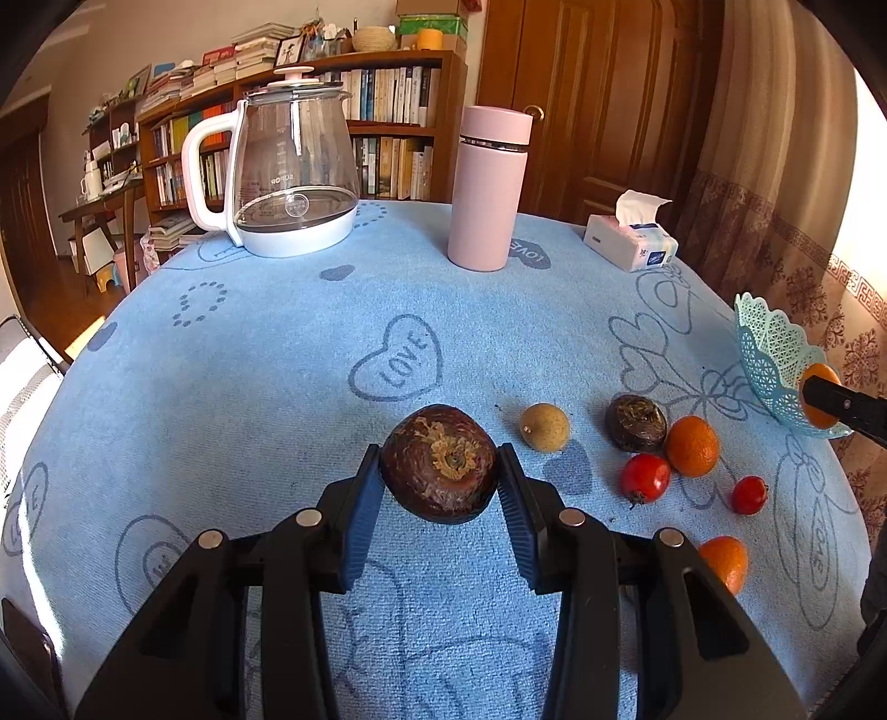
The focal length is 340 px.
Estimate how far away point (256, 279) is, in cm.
27.4
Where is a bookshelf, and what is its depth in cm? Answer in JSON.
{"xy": [442, 136], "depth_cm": 87.1}
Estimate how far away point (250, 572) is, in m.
0.062
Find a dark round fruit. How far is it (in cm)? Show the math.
Location: (438, 458)
Endpoints: (402, 505), (481, 427)
Apparent size = sqrt((481 - 402)^2 + (505 - 427)^2) = 111 px
Physical size ≈ 3.8 cm
Distance from the camera = focal length * physical size / apparent size = 340 * 3.8 / 111 = 11.6 cm
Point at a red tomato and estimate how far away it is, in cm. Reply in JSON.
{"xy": [645, 478], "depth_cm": 15.0}
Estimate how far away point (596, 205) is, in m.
1.056
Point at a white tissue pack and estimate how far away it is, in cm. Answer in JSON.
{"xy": [632, 241], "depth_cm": 36.4}
